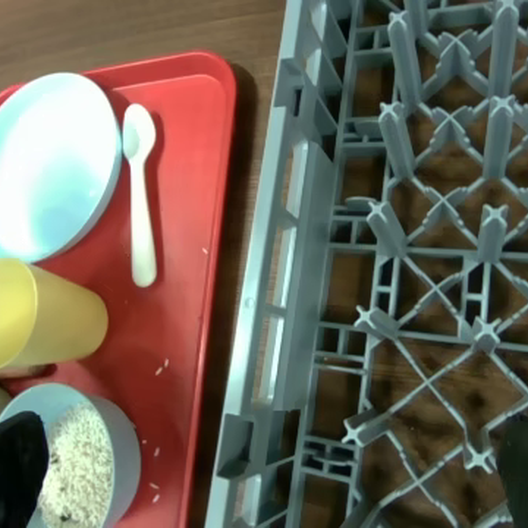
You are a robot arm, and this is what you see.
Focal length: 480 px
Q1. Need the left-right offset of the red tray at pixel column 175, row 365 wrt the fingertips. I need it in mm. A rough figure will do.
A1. Left 73 millimeters.

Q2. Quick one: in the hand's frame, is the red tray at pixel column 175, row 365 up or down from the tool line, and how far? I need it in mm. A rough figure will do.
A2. Down 145 millimeters.

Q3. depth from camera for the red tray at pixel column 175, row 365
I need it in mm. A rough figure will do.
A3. 353 millimeters.

